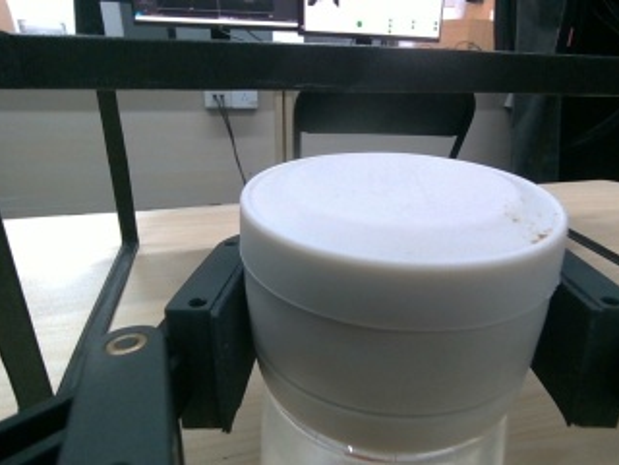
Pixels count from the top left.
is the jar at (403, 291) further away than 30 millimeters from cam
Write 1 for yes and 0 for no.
1
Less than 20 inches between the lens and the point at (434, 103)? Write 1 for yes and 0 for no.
0
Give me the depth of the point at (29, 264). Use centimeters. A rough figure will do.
about 39 centimeters
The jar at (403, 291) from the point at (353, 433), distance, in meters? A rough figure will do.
about 0.03 meters
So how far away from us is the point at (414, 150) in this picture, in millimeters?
about 1416 millimeters
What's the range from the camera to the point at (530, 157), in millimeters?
about 1302 millimeters
